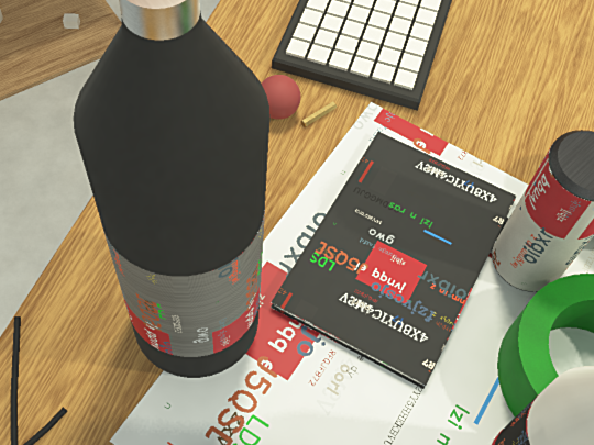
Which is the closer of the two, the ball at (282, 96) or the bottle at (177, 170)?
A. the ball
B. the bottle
B.
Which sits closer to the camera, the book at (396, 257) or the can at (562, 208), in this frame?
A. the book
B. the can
B.
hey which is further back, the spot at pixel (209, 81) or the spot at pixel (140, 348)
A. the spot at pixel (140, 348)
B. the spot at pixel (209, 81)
A.
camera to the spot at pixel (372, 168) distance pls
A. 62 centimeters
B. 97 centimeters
A.
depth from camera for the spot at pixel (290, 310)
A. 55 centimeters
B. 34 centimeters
A.
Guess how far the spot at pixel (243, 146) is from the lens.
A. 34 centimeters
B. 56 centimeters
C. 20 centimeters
A.
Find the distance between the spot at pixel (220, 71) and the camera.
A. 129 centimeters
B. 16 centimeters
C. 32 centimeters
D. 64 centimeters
C.
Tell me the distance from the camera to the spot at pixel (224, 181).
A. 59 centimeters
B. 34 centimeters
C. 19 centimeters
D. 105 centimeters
B.
